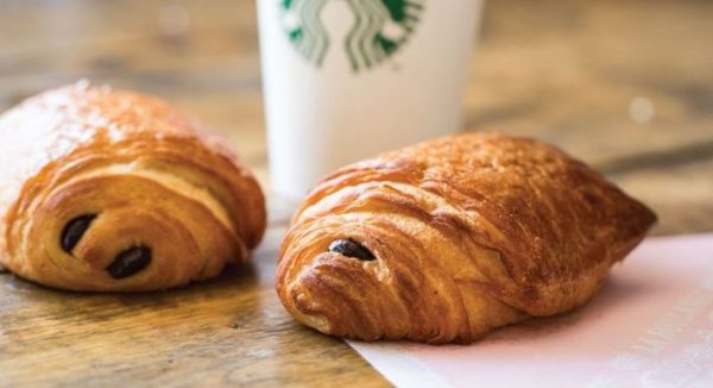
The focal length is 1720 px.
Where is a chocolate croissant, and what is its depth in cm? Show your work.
Position in the image: (455, 241)
Edges: (281, 269), (651, 212)
Size in the image = sqrt((651 - 281)**2 + (269 - 212)**2) = 374 px
Real size ~ 11.5 cm
Depth = focal length * real size / size in the image = 1720 * 11.5 / 374 = 52.9 cm
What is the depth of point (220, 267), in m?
0.578
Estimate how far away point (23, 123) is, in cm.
59.0
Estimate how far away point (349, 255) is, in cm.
52.2
